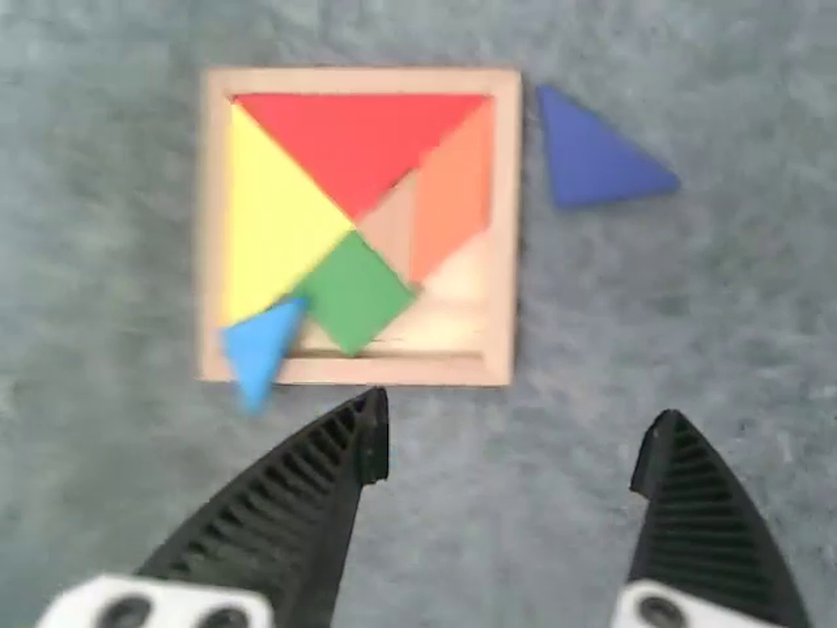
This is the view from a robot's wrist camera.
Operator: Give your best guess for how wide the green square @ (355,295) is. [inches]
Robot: approximately 1.4 in
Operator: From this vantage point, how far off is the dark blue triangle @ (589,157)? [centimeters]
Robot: approximately 23.0 cm
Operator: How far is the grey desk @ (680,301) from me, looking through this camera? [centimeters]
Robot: approximately 23.6 cm
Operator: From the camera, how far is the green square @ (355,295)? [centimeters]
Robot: approximately 24.6 cm
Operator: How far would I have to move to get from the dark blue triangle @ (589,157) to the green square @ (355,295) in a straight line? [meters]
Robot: approximately 0.107 m
